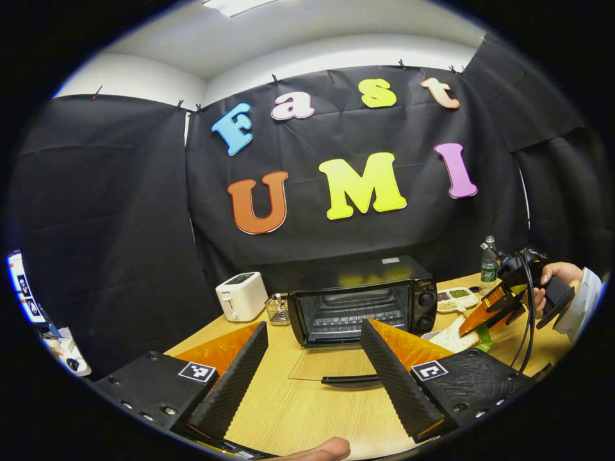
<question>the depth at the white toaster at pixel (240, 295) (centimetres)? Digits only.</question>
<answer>62.8</answer>
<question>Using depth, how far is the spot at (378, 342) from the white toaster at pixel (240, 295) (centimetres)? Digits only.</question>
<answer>61.4</answer>
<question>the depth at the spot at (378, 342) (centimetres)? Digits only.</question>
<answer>10.1</answer>
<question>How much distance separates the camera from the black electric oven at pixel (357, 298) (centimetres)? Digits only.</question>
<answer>61.5</answer>
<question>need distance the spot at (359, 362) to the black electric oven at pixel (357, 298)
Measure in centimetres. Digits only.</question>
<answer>28.6</answer>
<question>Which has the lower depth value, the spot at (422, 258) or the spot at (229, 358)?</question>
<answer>spot at (229, 358)</answer>
